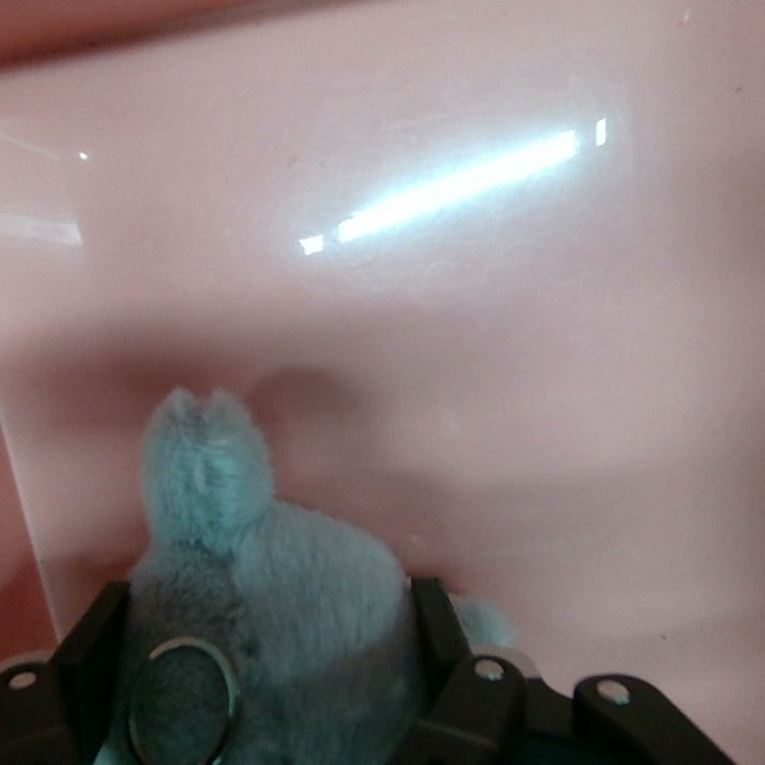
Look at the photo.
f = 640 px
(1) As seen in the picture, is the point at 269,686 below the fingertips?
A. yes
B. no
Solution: A
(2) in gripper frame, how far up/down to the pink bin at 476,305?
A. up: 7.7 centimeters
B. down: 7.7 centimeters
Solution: A
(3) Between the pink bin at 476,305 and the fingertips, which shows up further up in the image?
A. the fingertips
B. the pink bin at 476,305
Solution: B
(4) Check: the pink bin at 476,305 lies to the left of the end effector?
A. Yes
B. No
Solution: B
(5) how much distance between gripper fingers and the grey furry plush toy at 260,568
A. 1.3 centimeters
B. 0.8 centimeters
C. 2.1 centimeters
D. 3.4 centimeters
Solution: D
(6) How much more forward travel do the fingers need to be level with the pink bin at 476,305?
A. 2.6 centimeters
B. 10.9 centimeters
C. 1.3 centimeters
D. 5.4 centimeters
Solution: C
